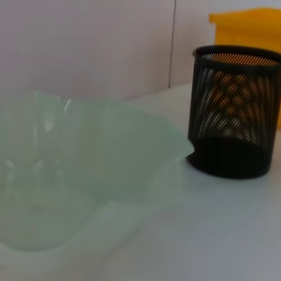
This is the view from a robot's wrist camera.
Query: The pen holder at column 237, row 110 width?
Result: Roughly 7.6 cm.
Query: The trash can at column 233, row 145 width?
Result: Roughly 7.5 cm.
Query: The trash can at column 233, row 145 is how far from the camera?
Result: The camera is 37.0 cm from the trash can at column 233, row 145.
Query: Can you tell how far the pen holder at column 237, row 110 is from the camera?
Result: Around 36.0 cm.
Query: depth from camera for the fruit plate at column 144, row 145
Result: Approximately 36.3 cm.
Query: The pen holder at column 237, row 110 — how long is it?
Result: I'd say 12.9 cm.
